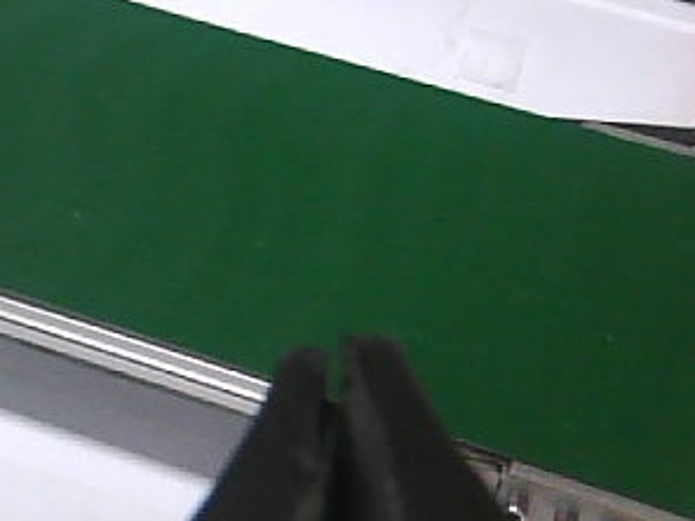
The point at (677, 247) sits 41 cm from the camera.
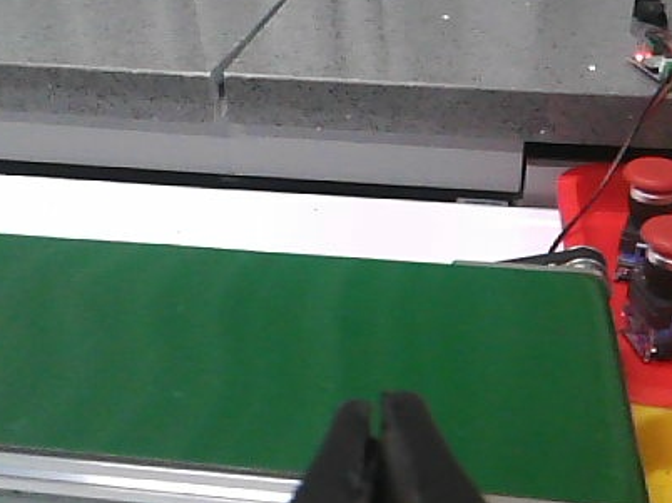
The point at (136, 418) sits 33 cm from the camera.
